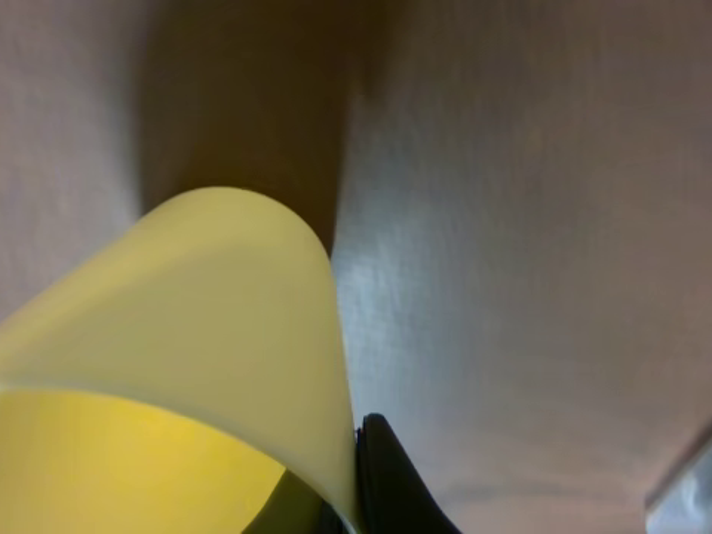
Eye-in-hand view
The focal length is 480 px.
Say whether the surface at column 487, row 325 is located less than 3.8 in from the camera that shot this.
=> nope
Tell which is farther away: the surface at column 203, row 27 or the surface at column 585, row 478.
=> surface at column 585, row 478
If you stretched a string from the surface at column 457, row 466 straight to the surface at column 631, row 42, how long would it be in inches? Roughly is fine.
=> 7
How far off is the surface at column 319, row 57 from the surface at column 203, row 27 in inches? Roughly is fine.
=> 1
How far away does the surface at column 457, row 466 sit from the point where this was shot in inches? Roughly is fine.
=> 8
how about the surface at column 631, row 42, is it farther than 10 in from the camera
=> nope
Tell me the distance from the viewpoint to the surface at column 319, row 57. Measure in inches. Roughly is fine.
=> 4
